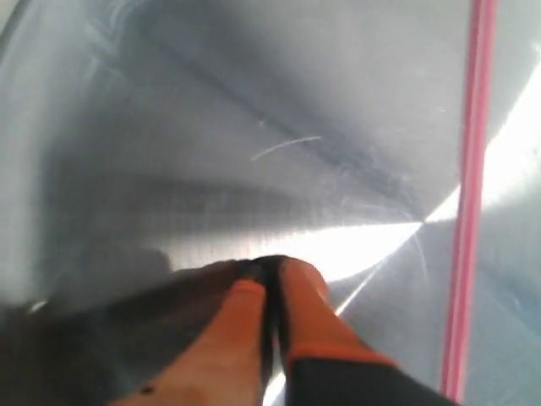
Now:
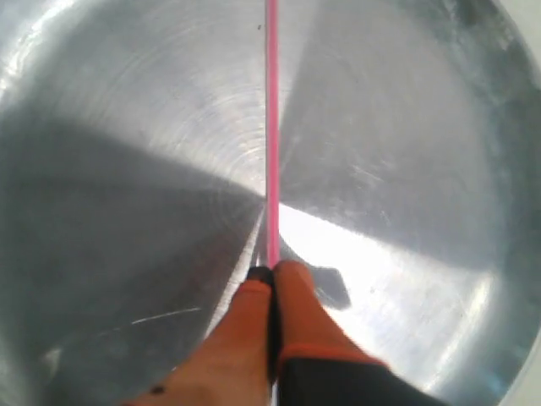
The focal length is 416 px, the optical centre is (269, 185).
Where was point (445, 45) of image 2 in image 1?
out of view
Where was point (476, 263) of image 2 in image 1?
out of view
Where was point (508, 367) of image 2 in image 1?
out of view
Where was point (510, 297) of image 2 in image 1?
out of view
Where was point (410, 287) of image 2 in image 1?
out of view
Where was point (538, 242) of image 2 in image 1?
out of view
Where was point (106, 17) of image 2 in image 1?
out of view
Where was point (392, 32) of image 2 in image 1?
out of view
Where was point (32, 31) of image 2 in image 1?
out of view
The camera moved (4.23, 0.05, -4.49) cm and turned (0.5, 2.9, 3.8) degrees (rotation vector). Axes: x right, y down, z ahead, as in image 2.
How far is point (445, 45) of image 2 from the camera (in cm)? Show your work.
Same point in image 1: out of view, so can't triangulate
Depth ≈ 19.4 cm
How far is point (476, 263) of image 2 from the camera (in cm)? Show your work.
Same point in image 1: out of view, so can't triangulate
Depth ≈ 19.4 cm
